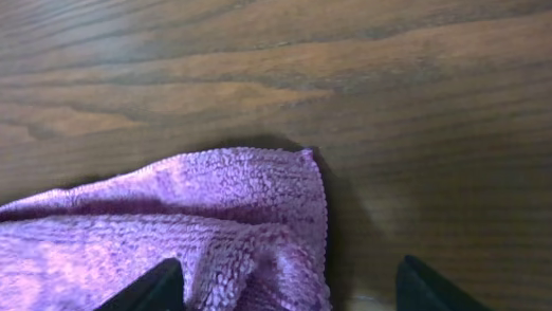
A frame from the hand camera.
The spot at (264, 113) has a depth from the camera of 15cm.
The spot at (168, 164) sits 14cm from the camera.
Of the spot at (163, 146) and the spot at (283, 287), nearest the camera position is the spot at (283, 287).
